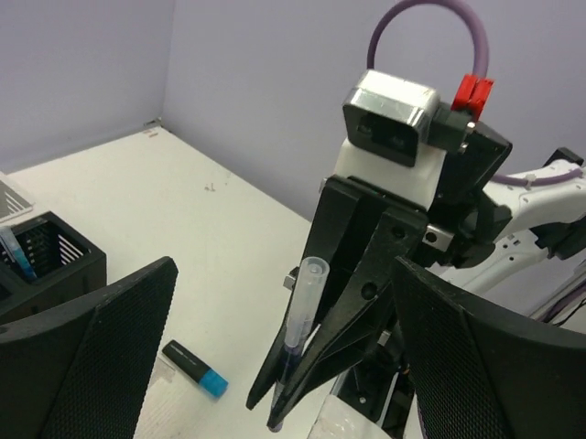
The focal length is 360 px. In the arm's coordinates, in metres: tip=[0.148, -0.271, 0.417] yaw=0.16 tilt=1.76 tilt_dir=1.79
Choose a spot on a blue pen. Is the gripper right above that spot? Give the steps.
Blue pen: pixel (16, 252)
Where the gripper would land: below the picture
Error right in the picture ≈ -0.253 m
Error up in the picture ≈ 0.213 m
Picture right, in the arm's axes = (cos(yaw), sin(yaw)) = (cos(0.16), sin(0.16)) = (0.987, 0.159)
Picture up, in the arm's axes = (-sin(yaw), cos(yaw)) = (-0.159, 0.987)
Move = error right × picture right + error up × picture up = -0.253 × (0.987, 0.159) + 0.213 × (-0.159, 0.987) = (-0.284, 0.170) m
New position = tip + move = (0.148, -0.271) + (-0.284, 0.170) = (-0.136, -0.101) m
Length of the move = √((-0.284)² + 0.170²) = 0.331 m
Lined up (within 0.02 m)? 0.331 ≥ 0.02, so no
